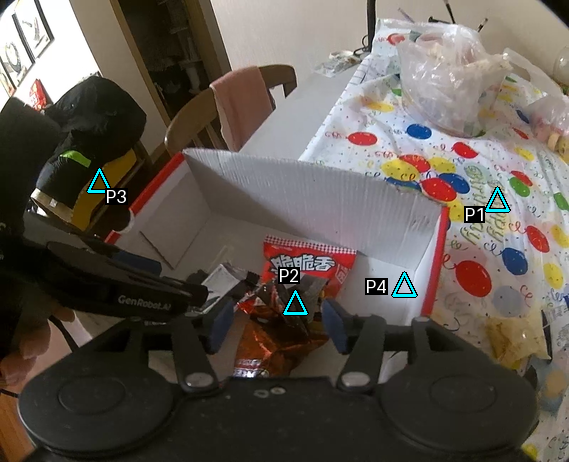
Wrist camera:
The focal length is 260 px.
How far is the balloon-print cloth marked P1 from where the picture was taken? Roughly 11.1 inches.
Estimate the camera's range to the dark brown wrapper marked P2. Roughly 7.5 inches.
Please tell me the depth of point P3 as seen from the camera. Roughly 53.1 inches.
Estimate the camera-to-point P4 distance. Roughly 9.9 inches.
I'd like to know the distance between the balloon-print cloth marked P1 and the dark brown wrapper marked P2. Roughly 13.2 inches.
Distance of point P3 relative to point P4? Roughly 67.9 inches.
